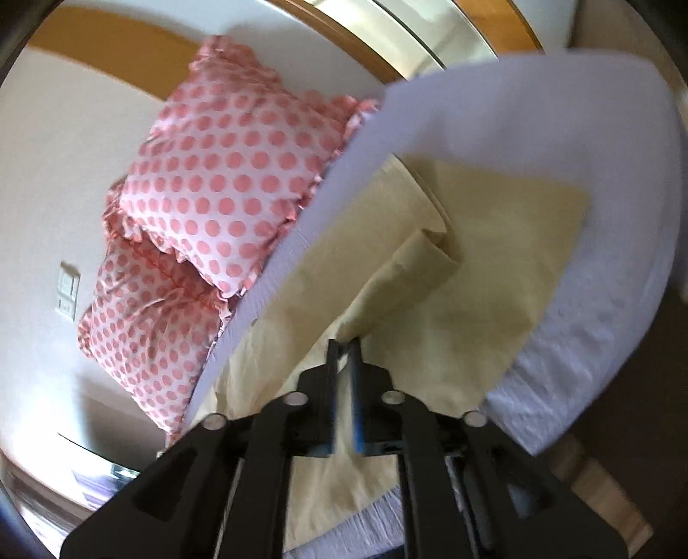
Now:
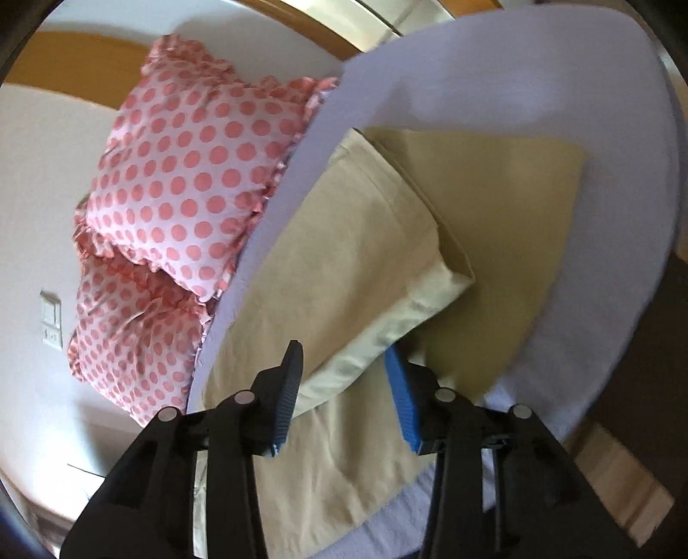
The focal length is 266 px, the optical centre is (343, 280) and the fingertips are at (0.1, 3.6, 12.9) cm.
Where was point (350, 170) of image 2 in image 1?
[387, 193]
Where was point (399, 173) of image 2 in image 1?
[431, 202]
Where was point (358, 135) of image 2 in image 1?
[397, 161]
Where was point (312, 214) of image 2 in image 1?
[348, 228]
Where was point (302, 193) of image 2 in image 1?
[339, 207]
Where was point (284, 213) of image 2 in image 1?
[318, 223]
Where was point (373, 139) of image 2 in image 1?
[410, 166]
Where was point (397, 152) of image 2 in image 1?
[430, 182]
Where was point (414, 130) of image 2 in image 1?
[445, 163]
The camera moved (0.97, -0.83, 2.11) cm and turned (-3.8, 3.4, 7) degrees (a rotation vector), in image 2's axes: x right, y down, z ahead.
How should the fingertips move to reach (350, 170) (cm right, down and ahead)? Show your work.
In image 1: (387, 193)
Lens distortion: too large to triangulate
Estimated depth ~ 19.7 cm
Right of the camera ~ 0.6 cm
Down from the camera ~ -8.6 cm
From the fingertips = (right, down, depth) - fingertips = (0.6, -8.6, 19.7) - (0.1, 3.6, 12.9) = (0.5, -12.2, 6.8) cm
Would the fingertips close on that exact spot? no
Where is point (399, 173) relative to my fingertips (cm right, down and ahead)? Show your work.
In image 1: (431, 202)
Lens distortion: small
Corrected for the turn = (431, 202) rotated by (3.8, -3.4, -7) degrees = (404, 175)
Shift in x = 404 - 399 = 5 px, too small to triangulate
Estimated depth ~ 15.6 cm
Right of the camera ~ 3.6 cm
Down from the camera ~ -6.7 cm
From the fingertips = (right, down, depth) - fingertips = (3.6, -6.7, 15.6) - (0.1, 3.6, 12.9) = (3.5, -10.3, 2.7) cm
Would the fingertips close on that exact spot? no
